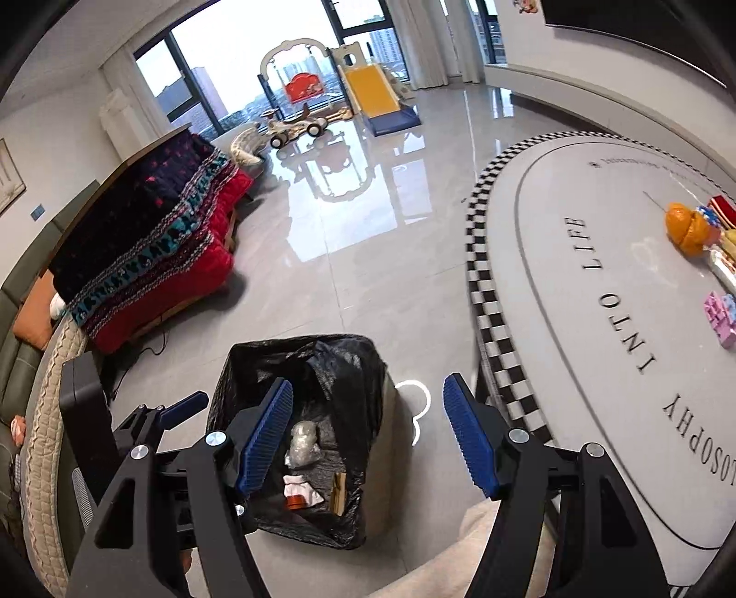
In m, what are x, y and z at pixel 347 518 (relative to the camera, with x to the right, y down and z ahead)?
(-0.029, 0.282, 0.308)

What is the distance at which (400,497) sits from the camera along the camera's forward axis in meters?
0.48

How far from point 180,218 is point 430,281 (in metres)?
0.82

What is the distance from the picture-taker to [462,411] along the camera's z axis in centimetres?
9.3

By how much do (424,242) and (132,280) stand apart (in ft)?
3.61

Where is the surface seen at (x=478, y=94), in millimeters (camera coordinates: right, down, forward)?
(1087, -2127, 2029)

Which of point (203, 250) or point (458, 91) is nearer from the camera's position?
point (203, 250)

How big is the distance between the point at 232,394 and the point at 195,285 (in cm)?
57.6

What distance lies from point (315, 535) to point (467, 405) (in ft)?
1.20

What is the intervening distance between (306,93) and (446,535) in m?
3.17

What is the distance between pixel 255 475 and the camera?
69 millimetres

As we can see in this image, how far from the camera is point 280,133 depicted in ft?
6.97

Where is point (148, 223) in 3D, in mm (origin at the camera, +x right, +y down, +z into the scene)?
(-721, -287, 692)

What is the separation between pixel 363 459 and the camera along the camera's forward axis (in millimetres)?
361

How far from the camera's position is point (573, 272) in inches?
8.00

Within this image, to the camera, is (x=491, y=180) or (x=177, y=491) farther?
(x=491, y=180)

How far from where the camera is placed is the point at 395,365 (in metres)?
0.67

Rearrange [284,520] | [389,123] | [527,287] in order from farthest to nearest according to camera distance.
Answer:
1. [389,123]
2. [284,520]
3. [527,287]

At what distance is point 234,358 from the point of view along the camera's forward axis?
1.781 ft

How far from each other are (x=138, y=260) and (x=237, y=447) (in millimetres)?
1077

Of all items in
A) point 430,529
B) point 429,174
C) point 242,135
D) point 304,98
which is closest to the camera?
point 430,529

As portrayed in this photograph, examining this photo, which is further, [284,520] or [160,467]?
[284,520]

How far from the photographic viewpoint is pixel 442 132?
4.839 feet
